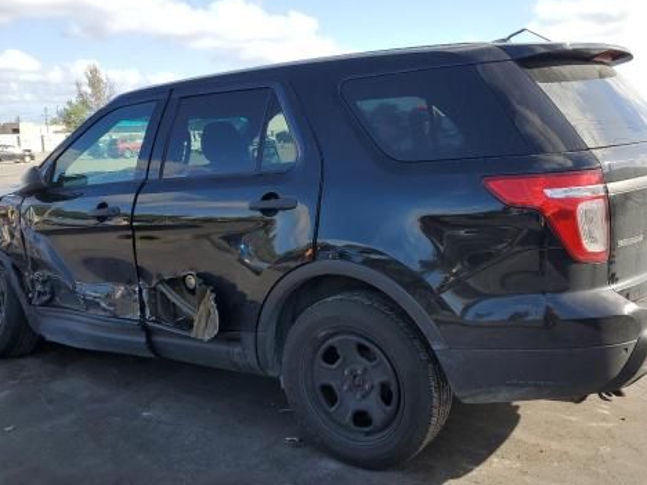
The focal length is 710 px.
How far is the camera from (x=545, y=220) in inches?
107

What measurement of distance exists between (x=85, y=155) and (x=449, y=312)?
9.12 ft

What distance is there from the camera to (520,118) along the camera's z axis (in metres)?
2.87

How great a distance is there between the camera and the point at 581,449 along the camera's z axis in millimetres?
3446

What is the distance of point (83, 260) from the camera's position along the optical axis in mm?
4409

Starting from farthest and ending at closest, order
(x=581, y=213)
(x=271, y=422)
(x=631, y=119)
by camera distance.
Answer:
(x=271, y=422) → (x=631, y=119) → (x=581, y=213)

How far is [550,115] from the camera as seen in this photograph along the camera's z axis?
289cm

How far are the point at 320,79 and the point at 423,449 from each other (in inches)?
73.7

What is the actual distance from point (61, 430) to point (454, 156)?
2625 millimetres

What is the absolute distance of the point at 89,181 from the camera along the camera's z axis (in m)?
4.49

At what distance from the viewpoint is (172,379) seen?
4660mm

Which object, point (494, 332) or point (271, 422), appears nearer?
point (494, 332)

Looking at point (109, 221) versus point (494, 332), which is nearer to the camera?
point (494, 332)

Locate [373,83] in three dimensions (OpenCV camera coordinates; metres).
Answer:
(0.23, -0.73, 3.27)

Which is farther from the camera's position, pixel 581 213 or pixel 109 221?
pixel 109 221

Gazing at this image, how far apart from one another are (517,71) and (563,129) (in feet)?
1.10

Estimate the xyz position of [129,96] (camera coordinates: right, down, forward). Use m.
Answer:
(-1.20, -0.91, 4.40)

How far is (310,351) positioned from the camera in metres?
3.38

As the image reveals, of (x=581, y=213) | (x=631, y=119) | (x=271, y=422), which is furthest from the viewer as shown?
(x=271, y=422)

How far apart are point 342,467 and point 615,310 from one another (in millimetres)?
1459

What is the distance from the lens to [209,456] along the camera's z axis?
3542 millimetres

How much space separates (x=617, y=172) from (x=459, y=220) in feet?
2.15

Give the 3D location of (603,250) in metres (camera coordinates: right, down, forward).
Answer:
(1.09, 0.03, 2.75)
